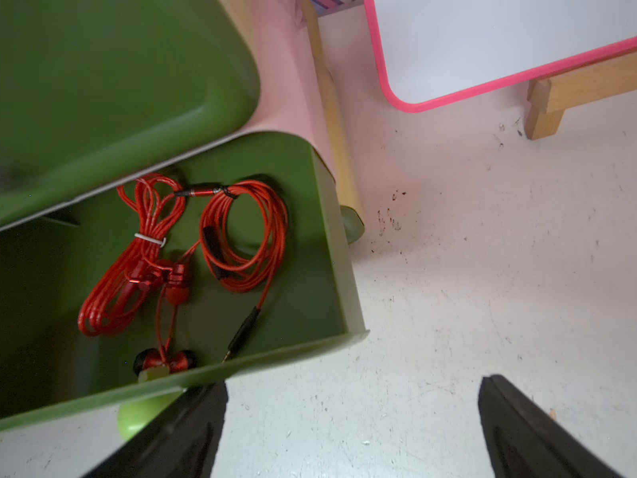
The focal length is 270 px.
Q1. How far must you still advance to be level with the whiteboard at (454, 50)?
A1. 13.9 centimetres

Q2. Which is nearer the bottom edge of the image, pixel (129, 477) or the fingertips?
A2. pixel (129, 477)

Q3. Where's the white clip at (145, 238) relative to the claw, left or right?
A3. left

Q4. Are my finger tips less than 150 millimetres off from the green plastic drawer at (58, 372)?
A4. no

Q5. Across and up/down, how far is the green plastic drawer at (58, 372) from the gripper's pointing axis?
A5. 18.1 centimetres left, then 5.2 centimetres down

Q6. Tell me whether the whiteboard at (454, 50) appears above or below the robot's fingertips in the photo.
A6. above

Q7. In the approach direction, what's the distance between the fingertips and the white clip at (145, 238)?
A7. 8.7 centimetres

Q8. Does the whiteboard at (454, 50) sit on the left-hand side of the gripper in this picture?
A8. no

